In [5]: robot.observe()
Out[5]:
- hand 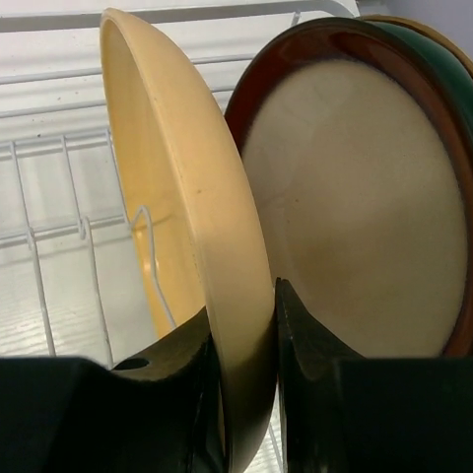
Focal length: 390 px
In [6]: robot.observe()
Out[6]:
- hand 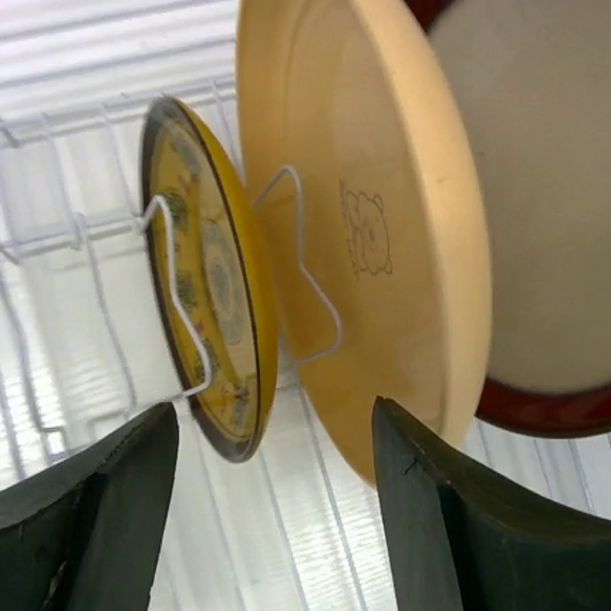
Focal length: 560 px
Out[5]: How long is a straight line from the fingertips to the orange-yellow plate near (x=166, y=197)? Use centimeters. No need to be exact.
about 10 cm

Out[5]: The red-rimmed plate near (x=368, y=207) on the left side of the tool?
no

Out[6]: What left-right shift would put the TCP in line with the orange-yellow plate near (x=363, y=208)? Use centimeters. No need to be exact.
right 3 cm

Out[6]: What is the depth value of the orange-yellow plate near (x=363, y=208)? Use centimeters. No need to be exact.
about 21 cm

